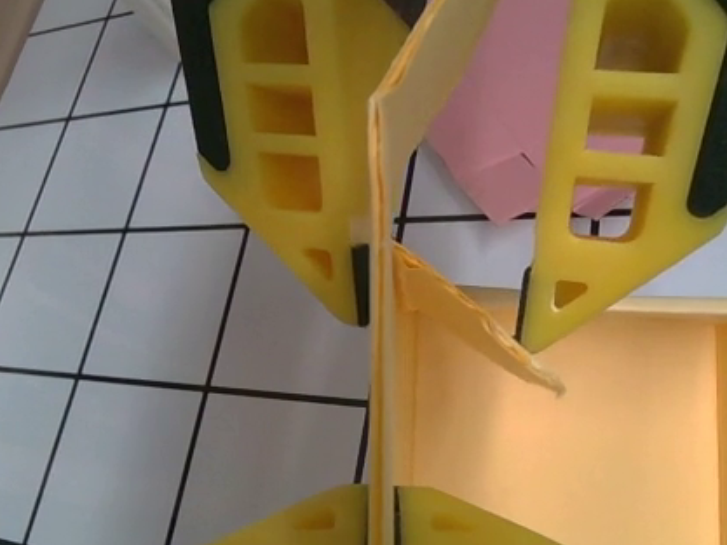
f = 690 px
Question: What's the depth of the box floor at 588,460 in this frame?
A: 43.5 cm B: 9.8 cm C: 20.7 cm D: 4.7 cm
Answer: C: 20.7 cm

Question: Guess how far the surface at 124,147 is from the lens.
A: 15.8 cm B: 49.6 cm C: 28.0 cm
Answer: B: 49.6 cm

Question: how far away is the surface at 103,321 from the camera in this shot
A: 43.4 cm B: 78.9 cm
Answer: A: 43.4 cm

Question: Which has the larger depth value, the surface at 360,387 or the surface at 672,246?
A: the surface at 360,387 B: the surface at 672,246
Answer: A: the surface at 360,387

